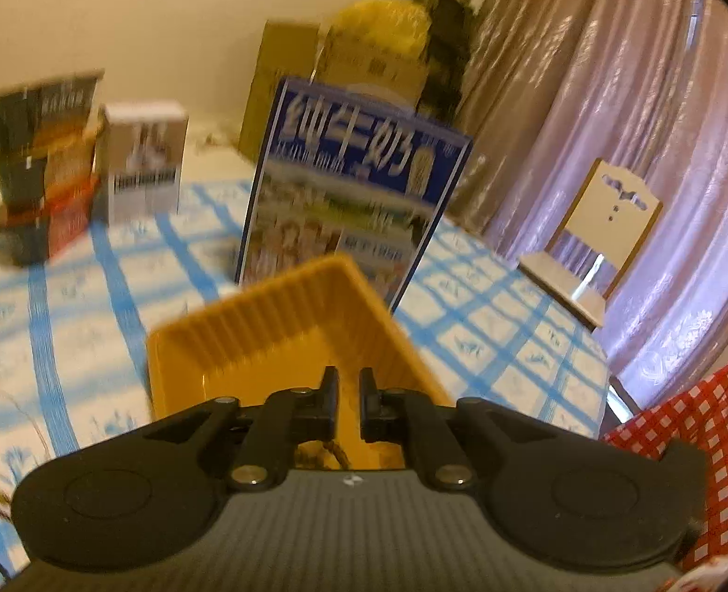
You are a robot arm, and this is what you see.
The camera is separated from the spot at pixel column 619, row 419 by 4.3 feet.
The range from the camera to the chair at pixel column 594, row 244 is 4.1 feet.
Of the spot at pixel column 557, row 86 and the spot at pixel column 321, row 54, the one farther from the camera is the spot at pixel column 557, row 86.
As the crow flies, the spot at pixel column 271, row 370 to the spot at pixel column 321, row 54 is 2.1 feet.
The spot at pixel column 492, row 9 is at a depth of 4.3 feet.
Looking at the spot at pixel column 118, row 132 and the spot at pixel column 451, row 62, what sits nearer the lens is the spot at pixel column 118, row 132.
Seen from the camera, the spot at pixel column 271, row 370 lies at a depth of 1.1 feet.
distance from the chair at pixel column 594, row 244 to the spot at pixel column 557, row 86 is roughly 2.5 feet
